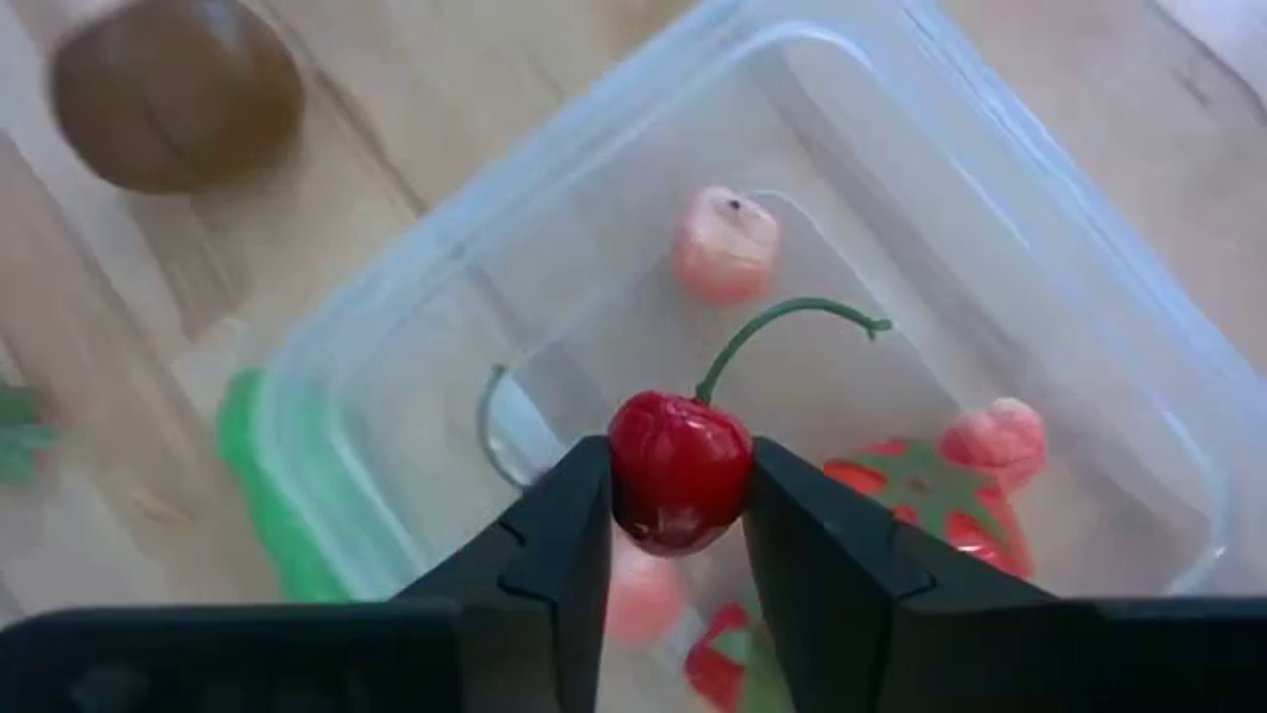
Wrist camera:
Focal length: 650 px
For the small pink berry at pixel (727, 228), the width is 3.1cm.
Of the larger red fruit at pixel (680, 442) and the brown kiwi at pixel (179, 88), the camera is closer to the larger red fruit.
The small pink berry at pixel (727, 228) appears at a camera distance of 18.9cm.
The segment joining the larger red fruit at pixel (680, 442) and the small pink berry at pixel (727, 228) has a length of 10.9cm.
